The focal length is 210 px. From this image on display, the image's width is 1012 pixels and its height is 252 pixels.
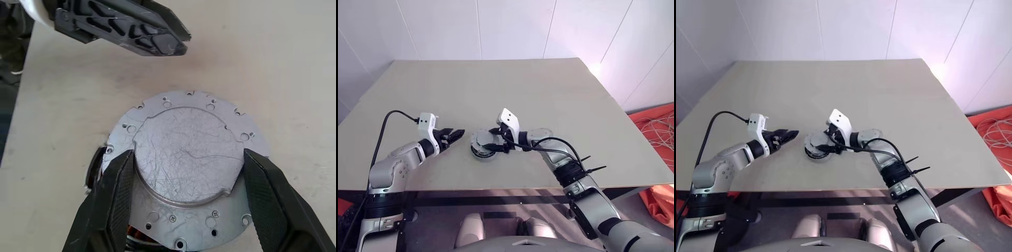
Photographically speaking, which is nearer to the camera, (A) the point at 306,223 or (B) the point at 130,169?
(A) the point at 306,223

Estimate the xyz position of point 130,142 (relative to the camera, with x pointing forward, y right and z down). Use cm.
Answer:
(10.5, -1.8, 0.9)

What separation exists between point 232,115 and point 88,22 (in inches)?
3.98

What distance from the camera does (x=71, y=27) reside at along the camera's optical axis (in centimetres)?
12.8

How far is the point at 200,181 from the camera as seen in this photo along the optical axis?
0.307ft

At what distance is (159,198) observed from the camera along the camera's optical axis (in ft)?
0.30

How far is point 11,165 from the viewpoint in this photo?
0.17 m

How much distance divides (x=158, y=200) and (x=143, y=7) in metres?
0.10

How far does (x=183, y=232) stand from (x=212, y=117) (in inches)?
2.26

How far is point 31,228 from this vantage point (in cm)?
13.3

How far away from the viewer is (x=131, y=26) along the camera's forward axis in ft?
0.39

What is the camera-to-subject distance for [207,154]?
0.329 ft

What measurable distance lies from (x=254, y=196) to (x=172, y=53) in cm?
9.4

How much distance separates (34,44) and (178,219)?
29.2 centimetres

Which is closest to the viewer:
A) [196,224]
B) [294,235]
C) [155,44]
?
[294,235]

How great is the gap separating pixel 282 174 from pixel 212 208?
3.2 cm

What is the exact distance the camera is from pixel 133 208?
92 mm

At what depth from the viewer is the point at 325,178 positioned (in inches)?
5.33

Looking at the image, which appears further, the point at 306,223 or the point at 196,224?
the point at 196,224

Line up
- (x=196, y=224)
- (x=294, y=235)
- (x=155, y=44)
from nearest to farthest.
(x=294, y=235), (x=196, y=224), (x=155, y=44)

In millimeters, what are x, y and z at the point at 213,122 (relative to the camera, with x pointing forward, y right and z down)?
(109, 26, -2)

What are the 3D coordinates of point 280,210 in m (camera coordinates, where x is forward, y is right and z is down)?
(0.067, 0.037, 0.028)
